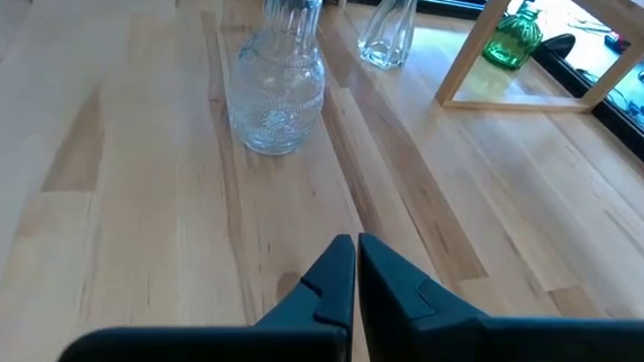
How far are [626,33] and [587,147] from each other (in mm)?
240

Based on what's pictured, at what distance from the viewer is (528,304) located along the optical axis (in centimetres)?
26.7

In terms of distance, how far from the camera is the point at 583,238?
0.330 meters

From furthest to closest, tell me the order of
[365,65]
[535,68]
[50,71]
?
1. [535,68]
2. [365,65]
3. [50,71]

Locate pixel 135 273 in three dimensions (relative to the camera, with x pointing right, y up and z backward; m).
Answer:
(-0.110, -0.055, -0.212)

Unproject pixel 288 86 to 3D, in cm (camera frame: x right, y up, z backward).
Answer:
(-2.5, 6.9, -26.7)

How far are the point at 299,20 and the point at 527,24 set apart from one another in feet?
1.389

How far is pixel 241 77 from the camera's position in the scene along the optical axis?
0.889 ft

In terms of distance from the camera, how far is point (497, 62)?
533 mm

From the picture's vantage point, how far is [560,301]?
27.5cm

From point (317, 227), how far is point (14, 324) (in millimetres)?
179

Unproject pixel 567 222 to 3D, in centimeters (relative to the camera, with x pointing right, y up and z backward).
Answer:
(23.1, -3.9, -34.0)

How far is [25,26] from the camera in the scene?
0.335m

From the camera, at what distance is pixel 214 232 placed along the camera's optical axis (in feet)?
0.796

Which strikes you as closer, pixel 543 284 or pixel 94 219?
pixel 94 219

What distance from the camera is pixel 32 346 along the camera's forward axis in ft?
0.576

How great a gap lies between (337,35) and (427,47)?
5.36 inches

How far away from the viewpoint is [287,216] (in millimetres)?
266

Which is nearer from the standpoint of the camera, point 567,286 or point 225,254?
point 225,254

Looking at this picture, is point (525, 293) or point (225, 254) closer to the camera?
point (225, 254)

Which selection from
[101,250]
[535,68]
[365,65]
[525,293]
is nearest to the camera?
[101,250]

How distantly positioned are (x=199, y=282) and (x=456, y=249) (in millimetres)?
192

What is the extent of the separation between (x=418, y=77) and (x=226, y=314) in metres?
0.366
